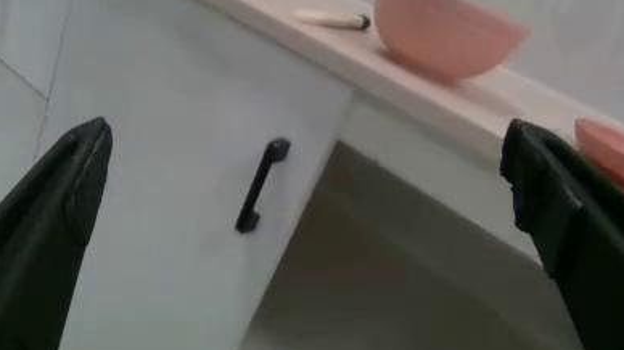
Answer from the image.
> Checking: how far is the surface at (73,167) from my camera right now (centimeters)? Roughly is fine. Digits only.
10
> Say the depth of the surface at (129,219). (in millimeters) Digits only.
610
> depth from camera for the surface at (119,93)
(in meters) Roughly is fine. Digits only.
0.59
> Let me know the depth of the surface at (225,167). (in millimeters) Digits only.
522
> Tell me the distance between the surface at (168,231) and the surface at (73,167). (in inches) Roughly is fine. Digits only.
19
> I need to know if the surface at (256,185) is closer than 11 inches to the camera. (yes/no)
No
